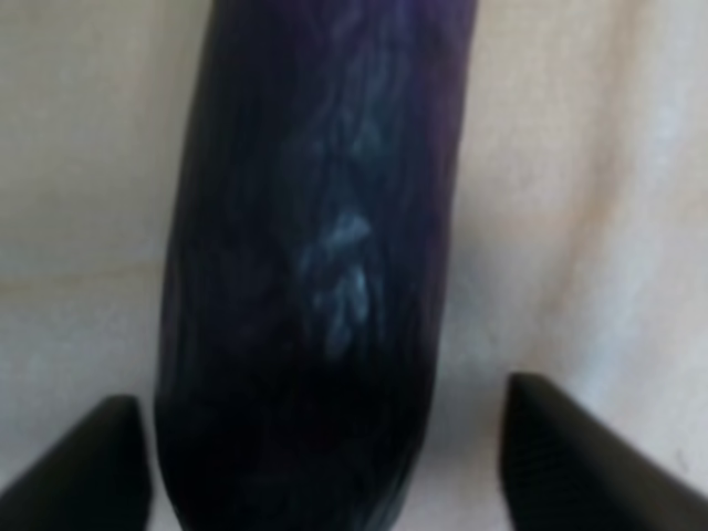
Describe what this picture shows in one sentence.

A dark purple, wrinkled eggplant lies on a pale, wood-like surface, with two blurry black gripper tips at the bottom corners.

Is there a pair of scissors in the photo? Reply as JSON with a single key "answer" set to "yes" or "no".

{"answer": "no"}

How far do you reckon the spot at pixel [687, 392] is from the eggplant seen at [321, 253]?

about 86 millimeters

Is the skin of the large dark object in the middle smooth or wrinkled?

Wrinkled

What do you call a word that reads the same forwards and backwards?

A palindrome

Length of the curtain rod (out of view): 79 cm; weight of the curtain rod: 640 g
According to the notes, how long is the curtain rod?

The curtain rod is 79 cm long.

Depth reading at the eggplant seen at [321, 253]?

about 90 millimeters

